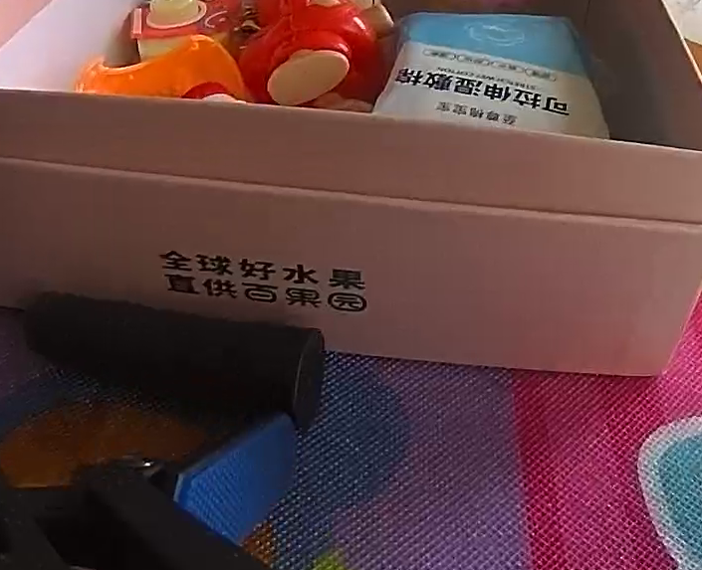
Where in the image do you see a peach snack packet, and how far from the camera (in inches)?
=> no peach snack packet visible
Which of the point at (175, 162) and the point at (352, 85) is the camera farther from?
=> the point at (352, 85)
